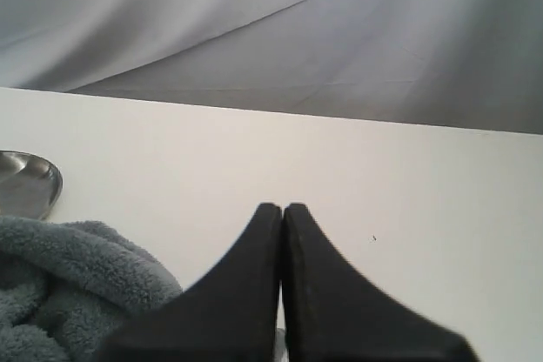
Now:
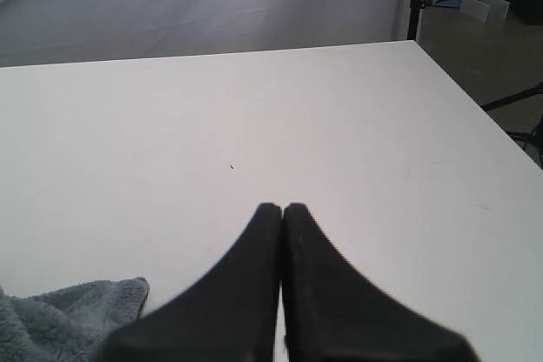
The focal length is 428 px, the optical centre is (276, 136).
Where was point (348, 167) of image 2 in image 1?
[503, 269]
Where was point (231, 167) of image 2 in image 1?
[374, 238]
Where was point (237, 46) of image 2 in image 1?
[379, 112]
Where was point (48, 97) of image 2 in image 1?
[216, 137]
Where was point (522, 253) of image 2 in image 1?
out of view
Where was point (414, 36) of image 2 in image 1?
out of view
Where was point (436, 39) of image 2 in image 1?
out of view
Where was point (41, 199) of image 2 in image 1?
[201, 228]
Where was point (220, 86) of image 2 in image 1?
[368, 153]
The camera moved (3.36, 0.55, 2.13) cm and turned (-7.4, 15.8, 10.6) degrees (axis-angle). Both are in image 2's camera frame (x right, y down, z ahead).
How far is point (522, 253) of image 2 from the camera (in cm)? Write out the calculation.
Same point in image 1: out of view, so can't triangulate
Estimated depth ~ 34.5 cm
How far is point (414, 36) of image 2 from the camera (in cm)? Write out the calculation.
Same point in image 1: out of view, so can't triangulate
Estimated depth ~ 116.3 cm
